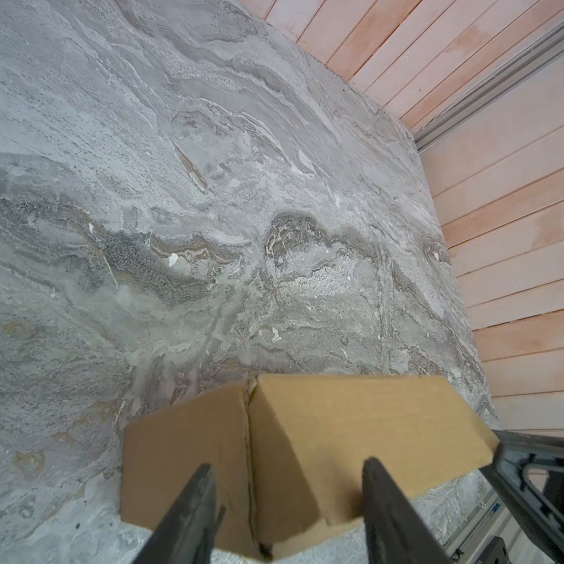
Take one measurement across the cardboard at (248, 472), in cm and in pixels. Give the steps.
Real span ≈ 20.9 cm
Edge pixels: (126, 521), (456, 391)
Span in pixels = √((456 − 126)² + (521 − 391)²) = 355 px
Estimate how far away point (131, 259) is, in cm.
25.0
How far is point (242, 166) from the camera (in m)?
0.36
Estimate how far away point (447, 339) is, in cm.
57.6
